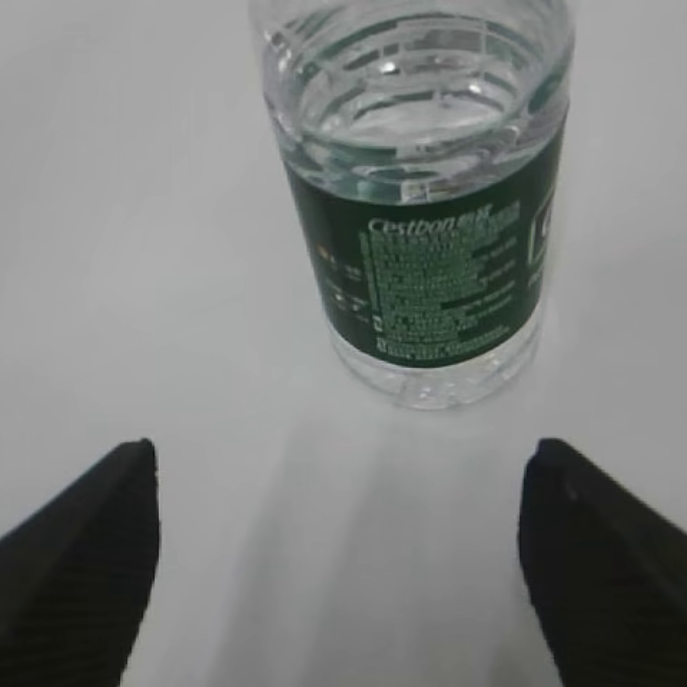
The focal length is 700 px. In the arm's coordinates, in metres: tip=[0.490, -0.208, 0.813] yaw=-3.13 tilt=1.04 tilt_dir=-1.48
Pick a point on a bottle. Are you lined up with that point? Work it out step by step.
Bottle: pixel (431, 244)
Where the gripper would land if lowered straight down: (365, 563)
Gap right in the picture ≈ 0.020 m
Gap up in the picture ≈ 0.043 m
Picture right, in the arm's axes = (cos(yaw), sin(yaw)) = (cos(-3.13), sin(-3.13)) = (-1.000, -0.012)
Picture up, in the arm's axes = (-sin(yaw), cos(yaw)) = (0.012, -1.000)
Move = gap right × picture right + gap up × picture up = 0.020 × (-1.000, -0.012) + 0.043 × (0.012, -1.000) = (-0.019, -0.043) m
New position = tip + move = (0.490, -0.208) + (-0.019, -0.043) = (0.471, -0.251) m
Distance to move = √((-0.019)² + (-0.043)²) = 0.047 m
Lined up (within 0.02 m)? 0.047 ≥ 0.02, so no
